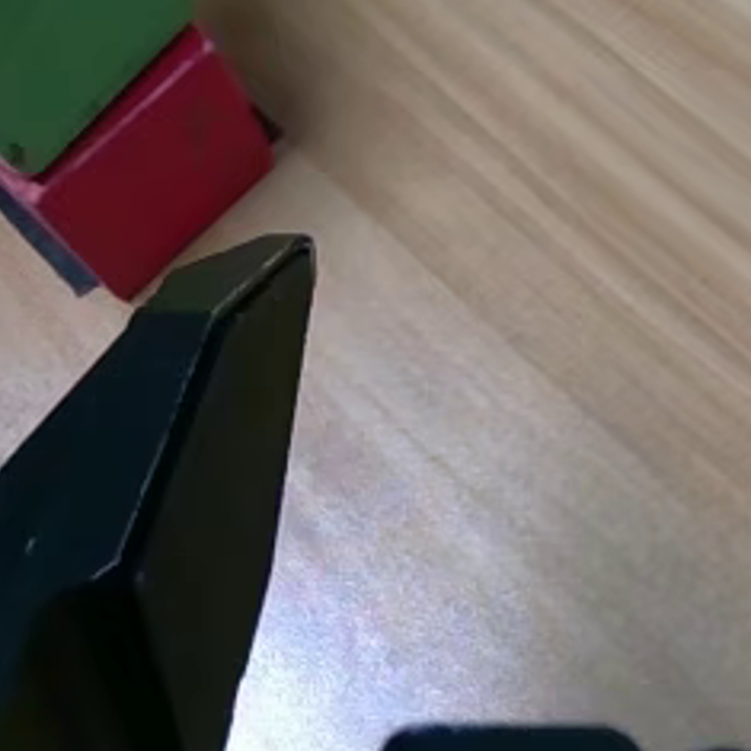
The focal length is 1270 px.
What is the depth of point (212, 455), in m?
0.097
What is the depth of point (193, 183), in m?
0.223
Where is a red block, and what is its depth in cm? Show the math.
Position in the image: (180, 145)
Edges: (45, 229), (224, 61)
Span in the image = sqrt((224 - 45)^2 + (229 - 61)^2) = 245 px
True span ≈ 4.0 cm
Distance from the camera = focal length * true span / span in the image = 1270 * 4.0 / 245 = 20.7 cm
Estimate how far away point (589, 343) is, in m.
0.219
